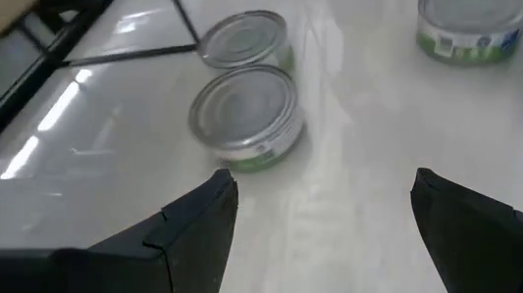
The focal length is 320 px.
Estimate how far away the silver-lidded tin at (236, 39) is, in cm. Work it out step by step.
True size ≈ 8.7 cm
Endpoints: (202, 38), (289, 41)
Size in the image = √((289 - 202)² + (41 - 38)²) = 87 px
Depth = focal length × true size / size in the image = 320 × 8.7 / 87 = 32.0 cm
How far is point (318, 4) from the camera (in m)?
0.369
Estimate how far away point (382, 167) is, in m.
0.223
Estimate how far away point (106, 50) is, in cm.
40.9
